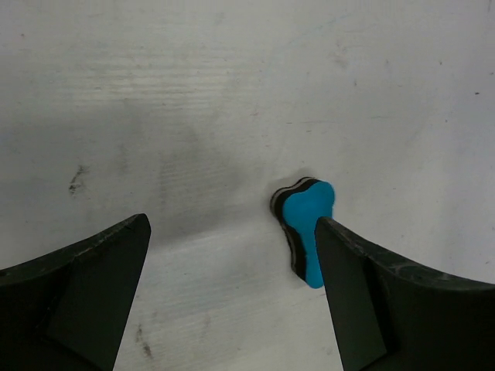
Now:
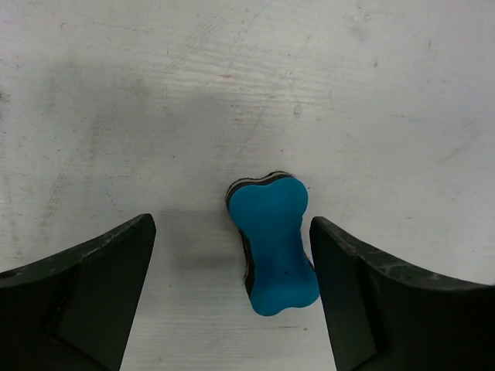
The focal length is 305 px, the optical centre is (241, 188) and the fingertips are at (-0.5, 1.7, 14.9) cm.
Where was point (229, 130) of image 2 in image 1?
[263, 154]
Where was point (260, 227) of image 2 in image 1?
[306, 223]
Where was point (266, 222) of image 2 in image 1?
[310, 218]
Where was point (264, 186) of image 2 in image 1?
[305, 192]
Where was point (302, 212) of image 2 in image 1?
[332, 204]
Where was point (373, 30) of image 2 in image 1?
[349, 60]
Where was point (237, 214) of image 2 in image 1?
[289, 216]
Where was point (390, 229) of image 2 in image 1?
[383, 199]
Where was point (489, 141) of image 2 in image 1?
[434, 121]
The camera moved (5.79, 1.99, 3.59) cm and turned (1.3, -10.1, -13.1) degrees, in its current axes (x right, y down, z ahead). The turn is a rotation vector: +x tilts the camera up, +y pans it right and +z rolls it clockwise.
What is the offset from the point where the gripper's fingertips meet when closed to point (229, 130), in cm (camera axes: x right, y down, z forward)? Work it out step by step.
In image 1: (263, 154)
Lens distortion: small
With the camera's turn undone = (263, 154) rotated by (-1.3, 10.1, 13.1) degrees = (324, 172)
Shift in x = 324 - 229 = 95 px
Pixels from centre = 324 - 241 = 83 px
Depth = (focal length · move right - pixels from centre · move ahead) / shift = (305 · 5.79 - 83 · 3.59) / 95 = (1765.95 - 297.97) / 95 = 1467.98 / 95 = 15.5 cm
Right of the camera = (x - centre x) · depth / focal length = (229 - 241) · 15.5 / 305 = -0.6 cm
Down from the camera = (y - centre y) · depth / focal length = (130 - 188) · 15.5 / 305 = -2.9 cm
From the fingertips = (right, down, depth) - fingertips = (-0.6, -2.9, 15.5) - (-0.5, 1.7, 14.9) = (-0.1, -4.6, 0.6) cm
Would closing now pinch that exact spot? no
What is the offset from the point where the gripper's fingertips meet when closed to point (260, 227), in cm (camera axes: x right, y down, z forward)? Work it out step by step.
In image 1: (306, 223)
Lens distortion: small
With the camera's turn undone = (306, 223) rotated by (-1.3, 10.1, 13.1) degrees = (354, 253)
Shift in x = 354 - 260 = 94 px
Pixels from centre = 354 - 241 = 113 px
Depth = (focal length · move right - pixels from centre · move ahead) / shift = (305 · 5.79 - 113 · 3.59) / 94 = (1765.95 - 405.67) / 94 = 1360.28 / 94 = 14.5 cm
Right of the camera = (x - centre x) · depth / focal length = (260 - 241) · 14.5 / 305 = 0.9 cm
Down from the camera = (y - centre y) · depth / focal length = (227 - 188) · 14.5 / 305 = 1.9 cm
From the fingertips = (right, down, depth) - fingertips = (0.9, 1.9, 14.5) - (-0.5, 1.7, 14.9) = (1.4, 0.2, -0.4) cm
Would closing now pinch that exact spot? yes
